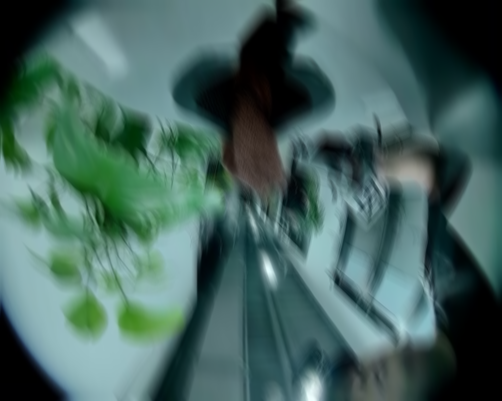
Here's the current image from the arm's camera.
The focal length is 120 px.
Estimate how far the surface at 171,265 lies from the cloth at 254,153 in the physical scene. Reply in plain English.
As the crow flies, the cloth at 254,153 to the surface at 171,265 is 1.48 m.

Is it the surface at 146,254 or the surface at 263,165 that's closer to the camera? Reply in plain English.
Between the surface at 146,254 and the surface at 263,165, the lens is nearest to the surface at 263,165.

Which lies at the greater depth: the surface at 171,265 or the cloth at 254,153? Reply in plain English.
Of the surface at 171,265 and the cloth at 254,153, the camera is farther from the surface at 171,265.

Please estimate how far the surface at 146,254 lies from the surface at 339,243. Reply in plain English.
The surface at 339,243 lies at a distance from the surface at 146,254 of about 2.78 m.

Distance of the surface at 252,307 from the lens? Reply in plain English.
From the viewpoint of this photo, the surface at 252,307 is 1.88 m away.

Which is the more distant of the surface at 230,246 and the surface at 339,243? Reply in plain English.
Of the surface at 230,246 and the surface at 339,243, the more remote from the camera is the surface at 230,246.

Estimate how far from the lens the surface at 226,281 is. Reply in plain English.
The surface at 226,281 has a depth from the camera of 2.19 m.

